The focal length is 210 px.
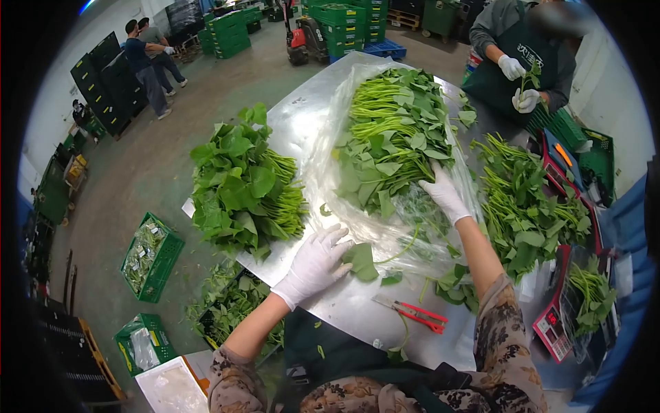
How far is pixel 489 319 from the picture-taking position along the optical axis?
23.8cm

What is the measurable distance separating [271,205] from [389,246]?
0.912 feet

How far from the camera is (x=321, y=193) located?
20.26 inches

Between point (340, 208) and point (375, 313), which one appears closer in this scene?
point (375, 313)

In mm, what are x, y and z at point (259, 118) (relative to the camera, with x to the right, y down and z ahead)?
(-208, -230, 481)

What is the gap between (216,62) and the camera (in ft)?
7.21

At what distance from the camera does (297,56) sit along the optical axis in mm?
1915

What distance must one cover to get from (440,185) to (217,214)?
0.47 m

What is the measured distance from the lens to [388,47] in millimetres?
1900

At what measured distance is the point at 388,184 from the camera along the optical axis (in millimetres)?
488

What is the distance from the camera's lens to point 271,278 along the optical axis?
435 millimetres

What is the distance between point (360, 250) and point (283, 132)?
1.475ft

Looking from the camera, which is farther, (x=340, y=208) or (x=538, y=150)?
(x=538, y=150)

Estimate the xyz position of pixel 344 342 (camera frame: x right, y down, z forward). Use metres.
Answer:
(0.010, 0.288, 0.388)

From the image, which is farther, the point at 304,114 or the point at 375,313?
the point at 304,114

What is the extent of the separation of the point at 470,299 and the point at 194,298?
143.9 centimetres

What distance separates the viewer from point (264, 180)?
1.295 feet

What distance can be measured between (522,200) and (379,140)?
47.1 centimetres

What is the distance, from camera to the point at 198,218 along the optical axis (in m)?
0.35

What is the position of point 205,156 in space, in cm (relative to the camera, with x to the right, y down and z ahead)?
(-26.7, -10.3, 34.9)

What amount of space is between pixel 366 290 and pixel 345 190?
231 millimetres
